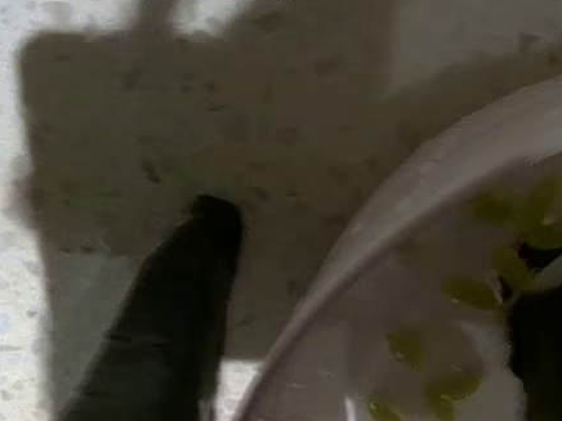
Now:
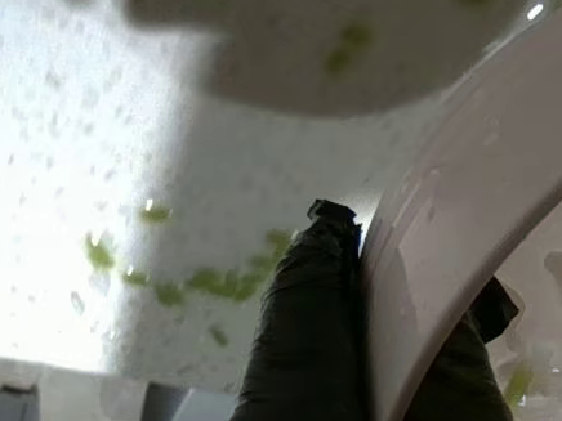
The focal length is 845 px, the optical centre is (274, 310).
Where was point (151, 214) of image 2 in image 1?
out of view
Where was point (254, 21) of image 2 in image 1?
out of view
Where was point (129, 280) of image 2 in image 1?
out of view
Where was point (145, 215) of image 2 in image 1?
out of view
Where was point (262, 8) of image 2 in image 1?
out of view
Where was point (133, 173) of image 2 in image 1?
out of view
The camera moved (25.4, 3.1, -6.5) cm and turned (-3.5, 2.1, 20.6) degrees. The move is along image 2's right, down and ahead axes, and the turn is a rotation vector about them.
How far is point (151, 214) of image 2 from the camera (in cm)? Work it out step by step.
In image 1: out of view, so can't triangulate
Estimated depth ≈ 25.0 cm
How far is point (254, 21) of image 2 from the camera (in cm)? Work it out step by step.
In image 1: out of view, so can't triangulate
Estimated depth ≈ 21.8 cm
